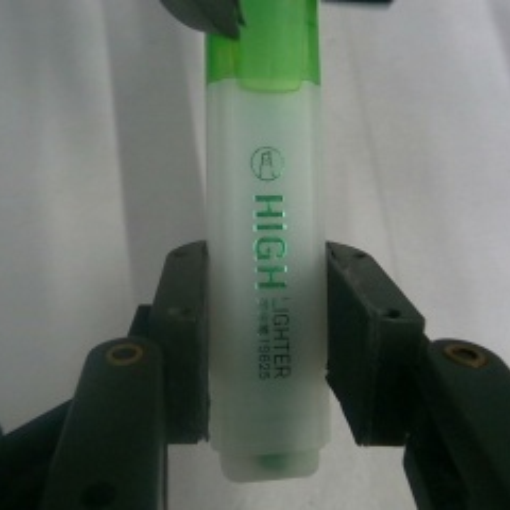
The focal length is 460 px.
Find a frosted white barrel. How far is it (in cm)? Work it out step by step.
Location: (264, 277)
Endpoints: (263, 91), (270, 476)
Size in the image = √((270 − 263)² + (476 − 91)²) = 385 px
True size ≈ 6.7 cm
Depth = focal length × true size / size in the image = 460 × 6.7 / 385 = 8.0 cm
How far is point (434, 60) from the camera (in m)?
0.187
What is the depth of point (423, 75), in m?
0.184
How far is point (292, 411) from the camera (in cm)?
7.9
